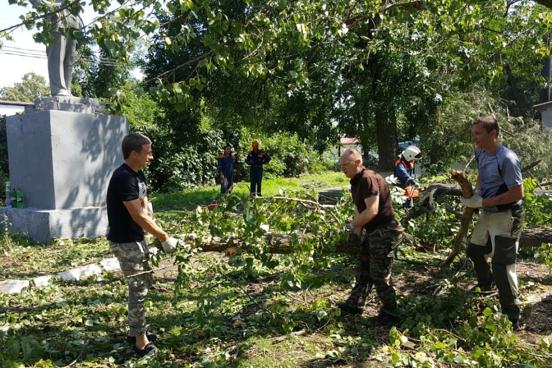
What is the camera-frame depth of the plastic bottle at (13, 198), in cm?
762.9
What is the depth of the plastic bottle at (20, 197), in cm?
759.0
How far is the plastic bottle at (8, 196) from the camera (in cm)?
792.6
